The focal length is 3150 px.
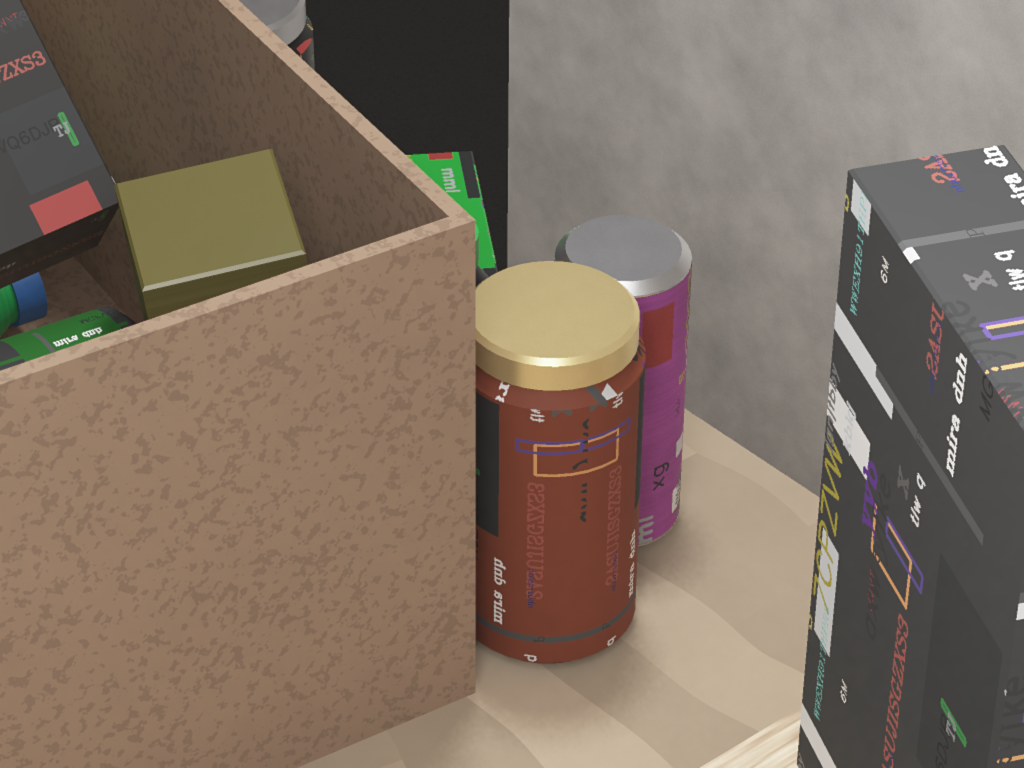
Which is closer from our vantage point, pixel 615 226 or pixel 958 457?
pixel 958 457

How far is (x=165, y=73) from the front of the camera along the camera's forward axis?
1262mm

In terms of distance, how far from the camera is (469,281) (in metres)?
1.09

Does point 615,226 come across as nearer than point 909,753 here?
No

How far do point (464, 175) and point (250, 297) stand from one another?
0.34 metres

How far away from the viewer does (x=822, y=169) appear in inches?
67.92

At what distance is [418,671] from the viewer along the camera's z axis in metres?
1.18

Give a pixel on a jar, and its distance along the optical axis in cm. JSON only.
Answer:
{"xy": [557, 460], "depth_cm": 115.3}

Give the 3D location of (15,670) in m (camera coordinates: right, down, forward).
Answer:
(-0.169, 0.097, 1.070)

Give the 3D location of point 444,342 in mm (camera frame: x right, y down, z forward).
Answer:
(-24, -14, 1098)

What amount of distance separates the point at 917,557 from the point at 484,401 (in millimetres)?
518

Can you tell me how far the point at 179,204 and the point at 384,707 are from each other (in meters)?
0.21

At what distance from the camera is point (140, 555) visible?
3.522 feet

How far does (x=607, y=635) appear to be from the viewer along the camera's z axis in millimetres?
1217

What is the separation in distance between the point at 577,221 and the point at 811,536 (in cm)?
66.3

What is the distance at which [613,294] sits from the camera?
116.2cm

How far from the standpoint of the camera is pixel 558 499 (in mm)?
1164

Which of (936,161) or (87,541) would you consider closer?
(936,161)
